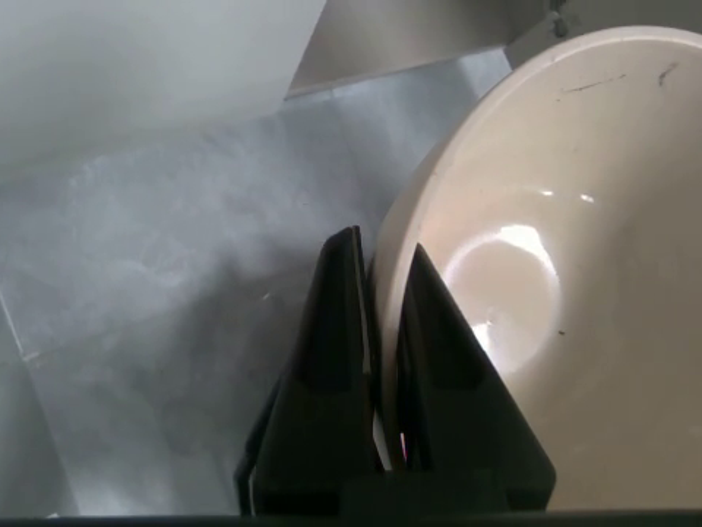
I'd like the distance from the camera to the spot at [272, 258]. Depth: 756 millimetres.
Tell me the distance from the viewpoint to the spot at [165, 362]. The spot at [165, 362] sits about 701 millimetres away.
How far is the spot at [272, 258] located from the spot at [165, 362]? ~224 millimetres
